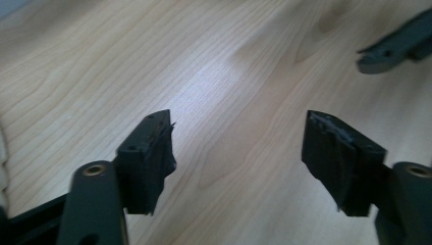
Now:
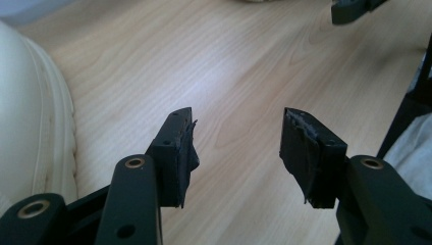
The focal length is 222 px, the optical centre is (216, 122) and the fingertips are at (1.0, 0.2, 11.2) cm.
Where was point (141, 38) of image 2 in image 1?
[98, 50]
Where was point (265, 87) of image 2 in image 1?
[264, 96]
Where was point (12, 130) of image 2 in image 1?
out of view
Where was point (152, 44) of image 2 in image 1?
[113, 56]
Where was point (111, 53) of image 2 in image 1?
[60, 74]
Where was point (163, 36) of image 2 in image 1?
[127, 44]
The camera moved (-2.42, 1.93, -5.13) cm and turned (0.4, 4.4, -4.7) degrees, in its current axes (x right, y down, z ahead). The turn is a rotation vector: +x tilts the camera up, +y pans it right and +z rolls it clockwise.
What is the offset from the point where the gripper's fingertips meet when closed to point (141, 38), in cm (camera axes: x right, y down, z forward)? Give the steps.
Same point in image 1: (98, 50)
Lens distortion: small
With the camera's turn undone = (98, 50) rotated by (-0.4, -4.4, 4.7) degrees = (82, 38)
Shift in x = 82 - 141 = -59 px
Pixels from centre = 82 - 216 = -134 px
Depth = (focal length × move right - pixels from centre × move ahead) / shift = (222 × (-2.42) - (-134) × (-5.13)) / (-59) = (-537.24 - 687.42) / (-59) = -1224.66 / (-59) = 20.8 cm
Right of the camera = (x - centre x) × depth / focal length = (141 - 216) × 20.8 / 222 = -7.0 cm
Down from the camera = (y - centre y) × depth / focal length = (38 - 122) × 20.8 / 222 = -7.9 cm
Offset = (right, down, depth) - fingertips = (-7.0, -7.9, 20.8) - (1.0, 0.2, 11.2) = (-8.0, -8.1, 9.6) cm
Between the fingers? no
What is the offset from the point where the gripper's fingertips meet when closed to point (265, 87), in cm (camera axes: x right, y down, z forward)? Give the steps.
Same point in image 1: (264, 96)
Lens distortion: small
With the camera's turn undone = (264, 96) rotated by (-0.4, -4.4, 4.7) degrees = (248, 101)
Shift in x = 248 - 265 = -17 px
Pixels from centre = 248 - 216 = 32 px
Depth = (focal length × move right - pixels from centre × move ahead) / shift = (222 × (-2.42) - 32 × (-5.13)) / (-17) = (-537.24 - (-164.16)) / (-17) = -373.08 / (-17) = 21.9 cm
Right of the camera = (x - centre x) × depth / focal length = (265 - 216) × 21.9 / 222 = 4.8 cm
Down from the camera = (y - centre y) × depth / focal length = (87 - 122) × 21.9 / 222 = -3.5 cm
Offset = (right, down, depth) - fingertips = (4.8, -3.5, 21.9) - (1.0, 0.2, 11.2) = (3.8, -3.7, 10.7) cm
Between the fingers? no
